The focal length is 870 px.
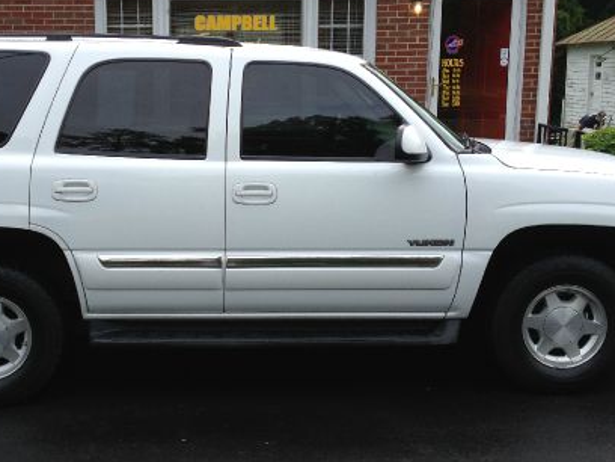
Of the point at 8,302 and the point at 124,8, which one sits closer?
the point at 8,302

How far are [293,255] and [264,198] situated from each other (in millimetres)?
339

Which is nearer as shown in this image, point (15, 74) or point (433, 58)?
point (15, 74)

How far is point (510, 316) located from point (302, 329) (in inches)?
44.4

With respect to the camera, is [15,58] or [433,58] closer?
[15,58]

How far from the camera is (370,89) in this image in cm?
473

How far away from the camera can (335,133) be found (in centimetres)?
469

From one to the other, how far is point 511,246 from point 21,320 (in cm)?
272

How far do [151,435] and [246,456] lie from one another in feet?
1.76

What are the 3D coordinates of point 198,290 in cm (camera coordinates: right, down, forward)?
(-58, 32, 462)

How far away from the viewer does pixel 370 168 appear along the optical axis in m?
4.62

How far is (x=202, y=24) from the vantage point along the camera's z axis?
32.3ft

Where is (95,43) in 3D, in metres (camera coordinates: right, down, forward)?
(-1.16, -1.03, 4.67)

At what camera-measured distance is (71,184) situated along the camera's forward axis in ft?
14.6

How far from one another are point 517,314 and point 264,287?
1388 millimetres

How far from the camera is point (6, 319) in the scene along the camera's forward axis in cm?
462

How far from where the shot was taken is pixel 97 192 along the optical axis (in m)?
4.46

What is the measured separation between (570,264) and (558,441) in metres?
0.96

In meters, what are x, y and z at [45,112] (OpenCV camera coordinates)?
(-1.38, -0.63, 4.51)

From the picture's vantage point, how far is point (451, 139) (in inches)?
194

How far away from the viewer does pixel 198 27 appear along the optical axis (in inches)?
388
